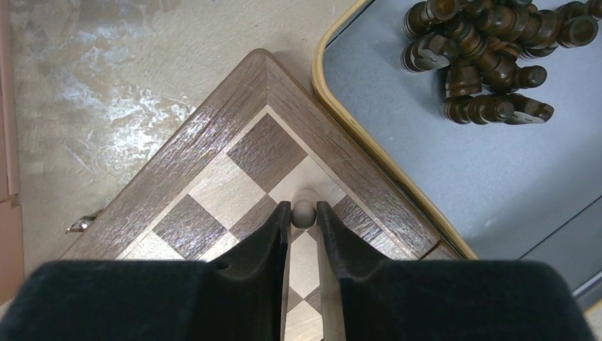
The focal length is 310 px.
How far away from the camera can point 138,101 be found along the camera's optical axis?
179 millimetres

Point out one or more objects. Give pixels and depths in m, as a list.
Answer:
- tin (440, 163): 0.187 m

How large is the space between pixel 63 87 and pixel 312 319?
19.9 centimetres

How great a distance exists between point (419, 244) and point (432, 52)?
101 mm

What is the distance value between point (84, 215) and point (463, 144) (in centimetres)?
23.9

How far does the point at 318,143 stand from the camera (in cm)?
16.0

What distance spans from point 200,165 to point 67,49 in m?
0.10

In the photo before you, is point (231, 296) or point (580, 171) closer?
point (231, 296)

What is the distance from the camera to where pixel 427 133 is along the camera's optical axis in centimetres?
18.3

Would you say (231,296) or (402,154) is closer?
(231,296)

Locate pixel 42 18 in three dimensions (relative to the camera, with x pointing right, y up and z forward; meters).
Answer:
(-0.146, 0.087, 0.168)

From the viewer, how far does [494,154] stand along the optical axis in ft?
0.61

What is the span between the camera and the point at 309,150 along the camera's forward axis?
0.529 feet

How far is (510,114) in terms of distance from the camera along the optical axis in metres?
0.14

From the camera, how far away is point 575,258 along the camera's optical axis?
17.1 centimetres

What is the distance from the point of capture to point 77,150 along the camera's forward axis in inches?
7.24

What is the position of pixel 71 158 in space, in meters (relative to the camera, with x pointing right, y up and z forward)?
(-0.143, 0.010, 0.185)

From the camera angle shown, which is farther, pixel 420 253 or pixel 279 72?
pixel 420 253
